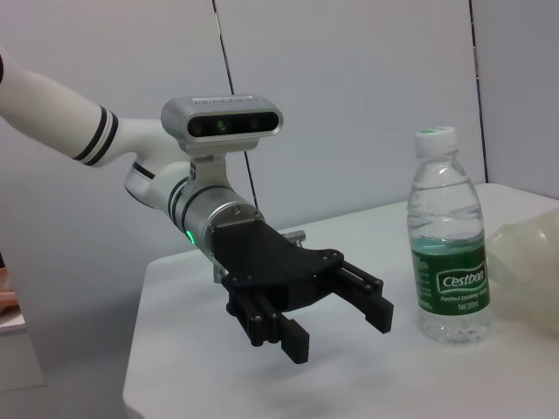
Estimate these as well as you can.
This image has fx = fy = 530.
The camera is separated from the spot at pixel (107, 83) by 79.8 cm.
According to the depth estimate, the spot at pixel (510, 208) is 78.0 cm from the camera.
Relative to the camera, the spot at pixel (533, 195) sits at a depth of 82.0 cm.
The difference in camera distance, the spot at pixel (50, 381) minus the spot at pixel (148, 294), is 18.5 cm.
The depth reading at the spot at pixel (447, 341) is 45.1 cm.
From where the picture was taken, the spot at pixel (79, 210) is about 83.0 cm away.
